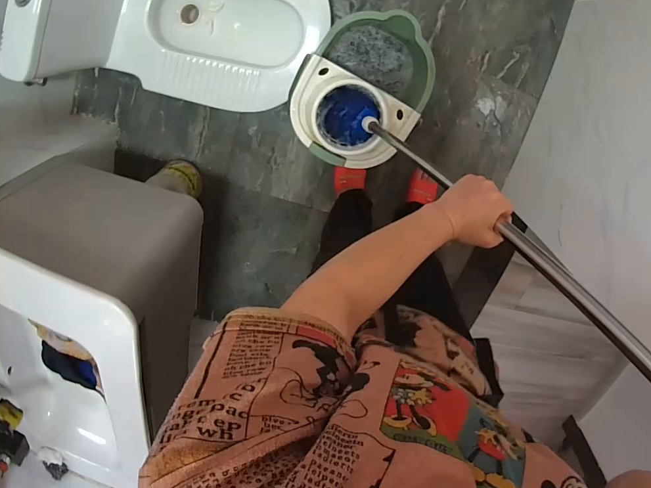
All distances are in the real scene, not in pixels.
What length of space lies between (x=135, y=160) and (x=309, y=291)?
1.084 meters

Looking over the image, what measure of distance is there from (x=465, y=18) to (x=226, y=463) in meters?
1.209

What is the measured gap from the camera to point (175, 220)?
0.850m

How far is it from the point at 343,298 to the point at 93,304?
40.2cm

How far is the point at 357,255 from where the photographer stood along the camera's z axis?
0.418 meters

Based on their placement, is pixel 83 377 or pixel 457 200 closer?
pixel 457 200

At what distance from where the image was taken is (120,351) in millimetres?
553

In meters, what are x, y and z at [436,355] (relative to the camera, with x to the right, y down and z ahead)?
(0.125, 0.131, 0.444)

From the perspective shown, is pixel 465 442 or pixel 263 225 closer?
pixel 465 442

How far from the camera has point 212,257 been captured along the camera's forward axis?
4.541 feet

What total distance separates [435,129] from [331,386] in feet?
3.476

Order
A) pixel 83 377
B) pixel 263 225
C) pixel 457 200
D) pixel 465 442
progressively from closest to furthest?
pixel 465 442 → pixel 457 200 → pixel 83 377 → pixel 263 225

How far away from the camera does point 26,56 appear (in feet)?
1.923

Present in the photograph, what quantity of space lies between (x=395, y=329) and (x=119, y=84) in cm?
112.7

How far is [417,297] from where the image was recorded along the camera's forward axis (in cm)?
64.2

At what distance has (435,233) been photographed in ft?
1.585

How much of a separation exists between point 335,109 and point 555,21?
78.2cm

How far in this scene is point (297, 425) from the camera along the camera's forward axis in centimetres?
21.7

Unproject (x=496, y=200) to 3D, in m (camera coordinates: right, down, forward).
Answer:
(0.219, -0.053, 0.484)

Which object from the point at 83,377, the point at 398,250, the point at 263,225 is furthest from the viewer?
the point at 263,225

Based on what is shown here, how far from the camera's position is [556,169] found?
0.942m

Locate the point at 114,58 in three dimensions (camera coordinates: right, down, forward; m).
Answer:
(-0.583, -0.479, 0.900)
